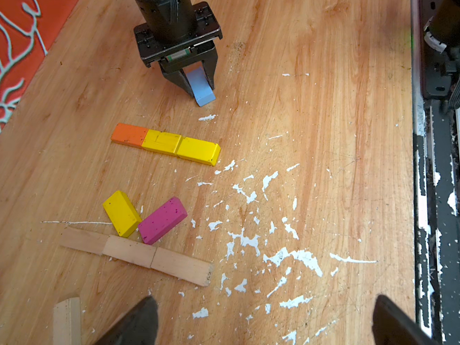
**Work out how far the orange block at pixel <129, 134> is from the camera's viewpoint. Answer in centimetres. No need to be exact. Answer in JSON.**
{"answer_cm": 37}

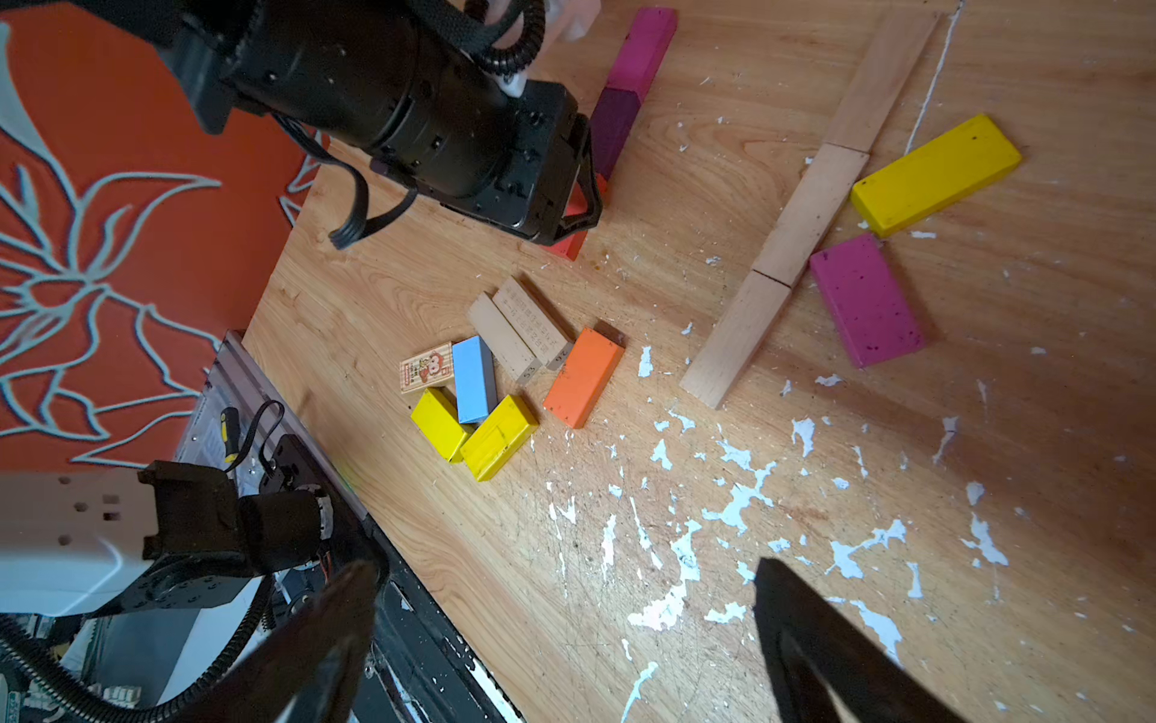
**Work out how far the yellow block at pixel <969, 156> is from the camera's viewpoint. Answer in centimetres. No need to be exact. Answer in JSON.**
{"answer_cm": 20}

